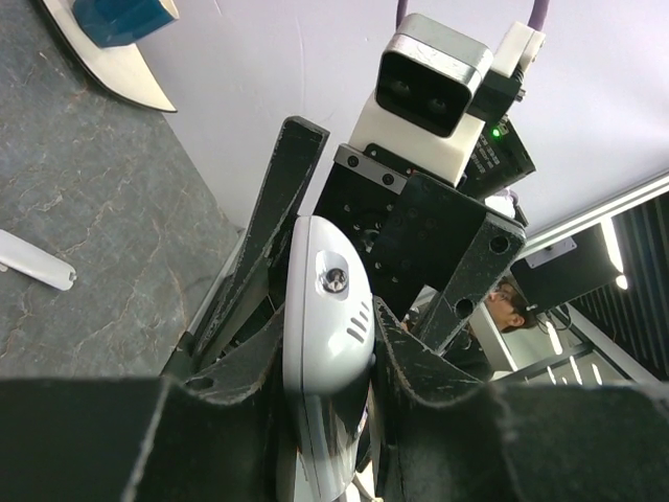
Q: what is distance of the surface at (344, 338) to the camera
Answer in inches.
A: The depth is 3.2 inches.
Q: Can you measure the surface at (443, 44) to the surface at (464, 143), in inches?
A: ~1.9 inches
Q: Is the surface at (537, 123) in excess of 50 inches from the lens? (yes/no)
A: No
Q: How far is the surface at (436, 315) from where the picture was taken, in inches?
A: Depth: 7.3 inches.
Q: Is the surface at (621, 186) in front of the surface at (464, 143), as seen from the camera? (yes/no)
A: No
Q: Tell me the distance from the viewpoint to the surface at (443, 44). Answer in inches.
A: Depth: 6.6 inches.
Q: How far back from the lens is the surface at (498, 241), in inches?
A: The surface at (498, 241) sits about 7.3 inches away.
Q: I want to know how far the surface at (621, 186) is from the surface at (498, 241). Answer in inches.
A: roughly 31.8 inches
